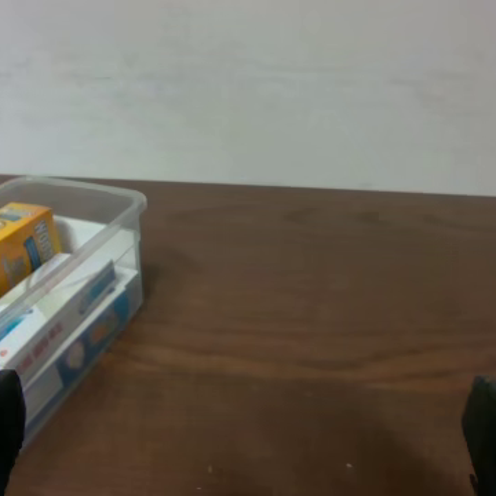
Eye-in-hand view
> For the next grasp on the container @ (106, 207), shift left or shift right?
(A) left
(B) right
(A) left
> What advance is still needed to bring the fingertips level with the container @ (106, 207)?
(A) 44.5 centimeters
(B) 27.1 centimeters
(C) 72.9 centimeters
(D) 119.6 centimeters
(B) 27.1 centimeters
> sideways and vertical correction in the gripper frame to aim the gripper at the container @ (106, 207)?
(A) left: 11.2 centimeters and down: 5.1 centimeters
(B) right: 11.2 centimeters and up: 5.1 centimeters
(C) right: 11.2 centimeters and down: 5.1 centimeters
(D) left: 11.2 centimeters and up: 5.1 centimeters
(A) left: 11.2 centimeters and down: 5.1 centimeters
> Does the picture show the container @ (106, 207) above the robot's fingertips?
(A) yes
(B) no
(A) yes
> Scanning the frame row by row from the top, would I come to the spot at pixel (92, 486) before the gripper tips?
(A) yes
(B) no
(B) no
